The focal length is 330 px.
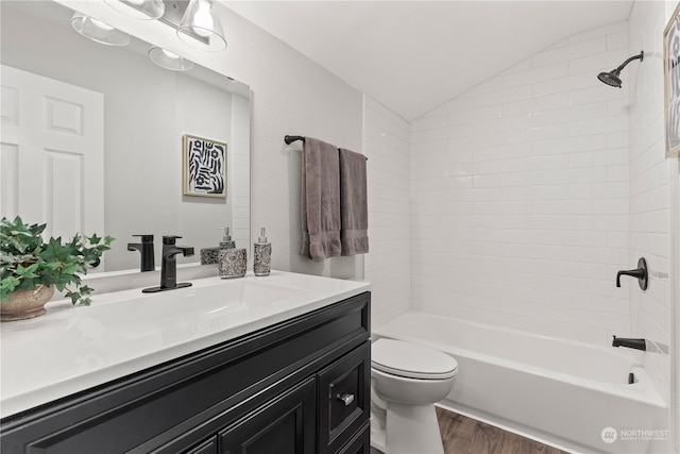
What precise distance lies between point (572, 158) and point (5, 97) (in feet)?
9.12

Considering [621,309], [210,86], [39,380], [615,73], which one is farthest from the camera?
[621,309]

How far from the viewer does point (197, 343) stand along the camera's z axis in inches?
24.9

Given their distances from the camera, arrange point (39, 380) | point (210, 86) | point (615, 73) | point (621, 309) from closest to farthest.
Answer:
point (39, 380) → point (210, 86) → point (615, 73) → point (621, 309)

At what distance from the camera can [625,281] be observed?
6.79 feet

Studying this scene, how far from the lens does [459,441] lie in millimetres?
1788

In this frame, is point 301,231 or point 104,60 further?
point 301,231

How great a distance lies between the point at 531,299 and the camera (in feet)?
7.73

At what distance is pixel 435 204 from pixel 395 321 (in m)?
1.02

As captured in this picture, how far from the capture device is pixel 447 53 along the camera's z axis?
214 centimetres

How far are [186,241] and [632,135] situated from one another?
2.49 meters

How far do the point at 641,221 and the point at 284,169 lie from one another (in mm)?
1896

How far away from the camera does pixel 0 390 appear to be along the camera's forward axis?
1.42 ft

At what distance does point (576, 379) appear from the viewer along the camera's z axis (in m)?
1.69

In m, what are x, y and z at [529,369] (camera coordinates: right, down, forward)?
(1.04, 0.78, 1.79)

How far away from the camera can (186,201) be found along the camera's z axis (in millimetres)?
1267

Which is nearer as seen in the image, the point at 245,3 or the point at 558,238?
the point at 245,3

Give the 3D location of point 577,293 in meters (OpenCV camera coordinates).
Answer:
(1.60, 0.45, 2.20)

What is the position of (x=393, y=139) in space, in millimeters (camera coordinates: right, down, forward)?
(434, -705, 2641)

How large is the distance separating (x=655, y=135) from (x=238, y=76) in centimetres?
187

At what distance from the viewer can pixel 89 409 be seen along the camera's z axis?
1.62 feet

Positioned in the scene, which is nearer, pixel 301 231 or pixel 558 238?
pixel 301 231

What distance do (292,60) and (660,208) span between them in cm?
183
